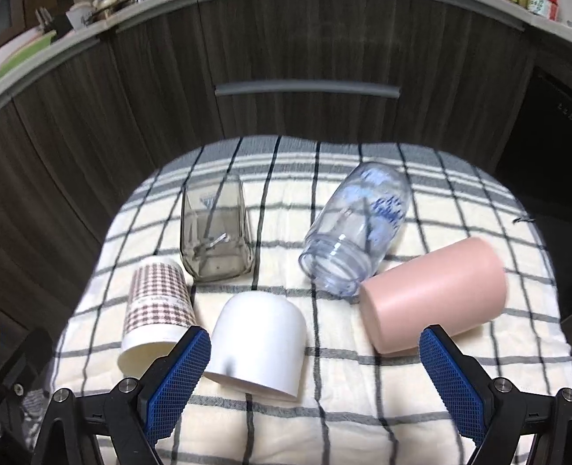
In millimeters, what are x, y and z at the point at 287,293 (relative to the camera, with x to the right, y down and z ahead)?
(1, 55, 243)

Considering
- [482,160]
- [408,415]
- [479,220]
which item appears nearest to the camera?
[408,415]

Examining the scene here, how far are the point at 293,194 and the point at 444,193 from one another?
7.75 inches

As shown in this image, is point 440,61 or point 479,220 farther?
point 440,61

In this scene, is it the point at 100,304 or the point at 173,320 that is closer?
the point at 173,320

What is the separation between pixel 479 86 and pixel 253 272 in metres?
0.848

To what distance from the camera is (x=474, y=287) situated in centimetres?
15.4

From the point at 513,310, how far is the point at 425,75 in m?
0.719

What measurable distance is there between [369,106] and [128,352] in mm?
855

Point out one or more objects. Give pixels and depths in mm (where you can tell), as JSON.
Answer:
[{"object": "pink cup", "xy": [434, 294], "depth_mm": 161}, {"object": "houndstooth paper cup", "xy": [157, 307], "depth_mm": 175}, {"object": "checked cloth", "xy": [311, 434], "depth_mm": 159}, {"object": "smoky glass", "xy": [216, 233]}, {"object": "plain white cup", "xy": [258, 341], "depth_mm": 155}, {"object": "clear blue-printed glass jar", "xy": [353, 227]}]

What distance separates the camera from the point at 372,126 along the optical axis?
2.665 ft

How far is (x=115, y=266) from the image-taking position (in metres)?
0.284

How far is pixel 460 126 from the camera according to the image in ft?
2.339

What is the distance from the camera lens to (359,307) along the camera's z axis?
0.735 feet

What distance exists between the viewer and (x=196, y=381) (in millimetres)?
94

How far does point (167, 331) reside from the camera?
0.523 ft

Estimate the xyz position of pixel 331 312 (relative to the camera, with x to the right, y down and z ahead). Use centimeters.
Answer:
(3.8, 6.9, 22.6)

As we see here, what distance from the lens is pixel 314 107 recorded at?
80.5 centimetres
